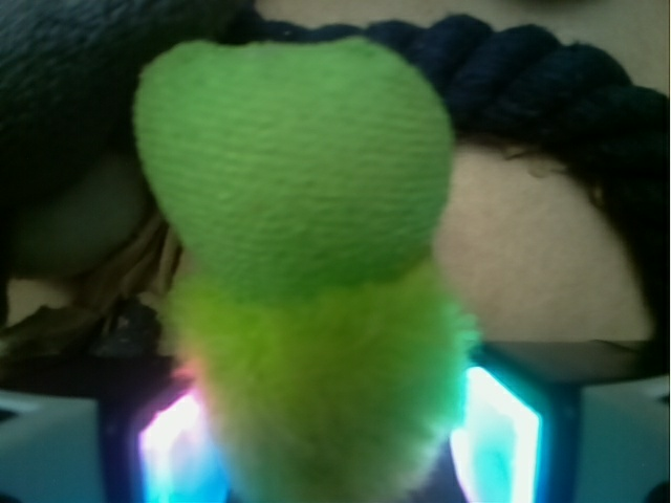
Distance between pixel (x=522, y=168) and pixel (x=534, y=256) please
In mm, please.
Estimated: 17 millimeters.

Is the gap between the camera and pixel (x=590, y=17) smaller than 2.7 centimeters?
no

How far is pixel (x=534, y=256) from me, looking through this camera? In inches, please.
About 2.5 inches.

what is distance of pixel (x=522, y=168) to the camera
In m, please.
The camera is 0.064 meters from pixel (x=522, y=168).

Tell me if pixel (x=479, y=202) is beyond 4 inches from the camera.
no

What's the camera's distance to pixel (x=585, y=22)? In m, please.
I'd estimate 0.063 meters.

